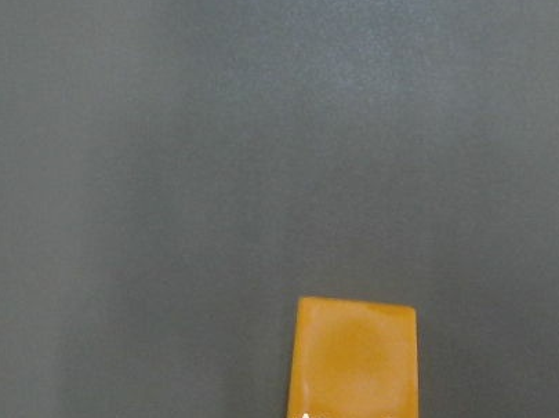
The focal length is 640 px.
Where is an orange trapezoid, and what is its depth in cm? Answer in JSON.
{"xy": [348, 382], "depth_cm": 15.7}
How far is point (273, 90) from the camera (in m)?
0.202
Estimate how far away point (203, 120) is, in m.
0.201
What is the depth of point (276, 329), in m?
0.187
